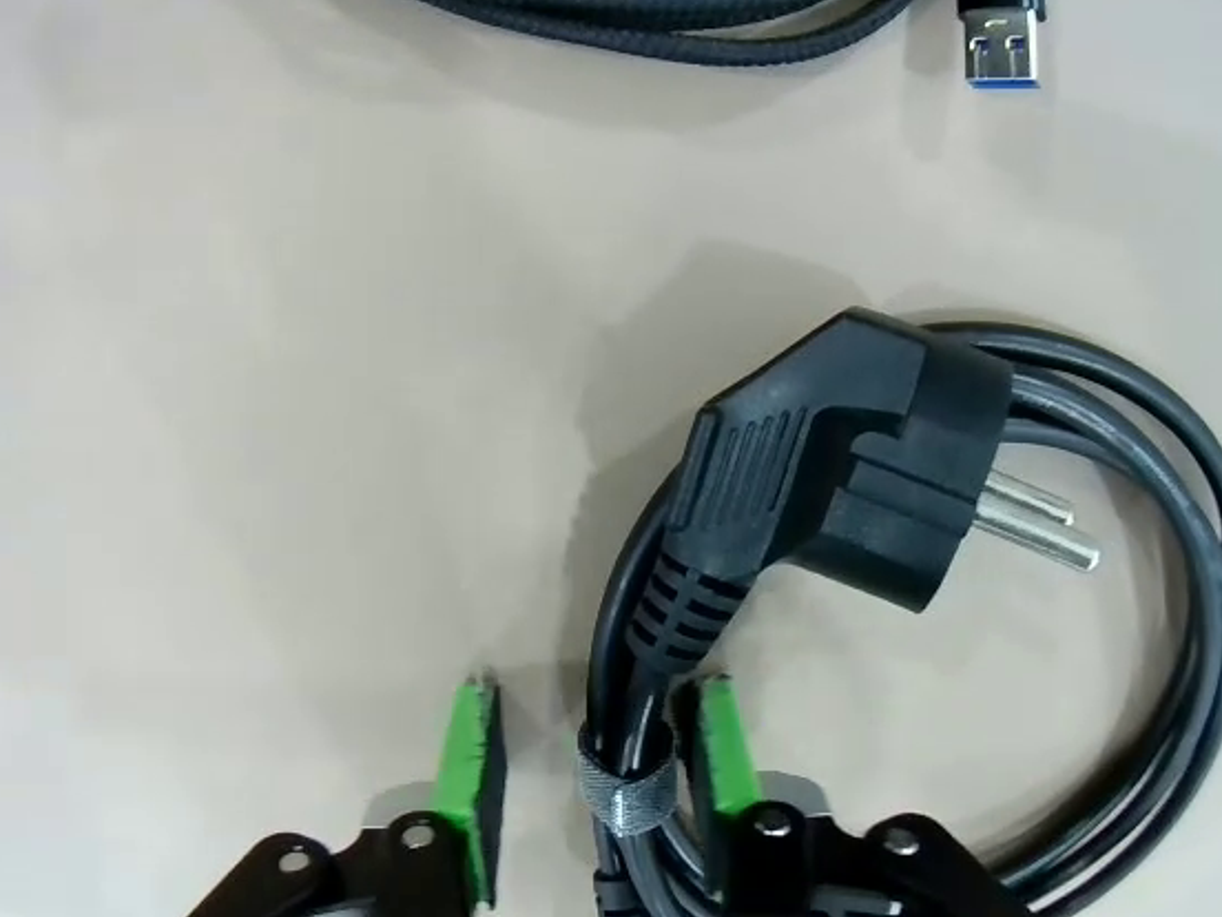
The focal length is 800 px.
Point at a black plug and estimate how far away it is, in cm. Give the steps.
Pixel: (842, 464)
Endpoints: (797, 345), (859, 587)
Size in the image = sqrt((859 - 797)**2 + (587 - 345)**2) = 250 px
Physical size ~ 3.3 cm
Depth = focal length * physical size / size in the image = 800 * 3.3 / 250 = 10.6 cm
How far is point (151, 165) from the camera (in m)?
0.114
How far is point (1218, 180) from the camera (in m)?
0.111
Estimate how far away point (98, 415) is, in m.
0.130
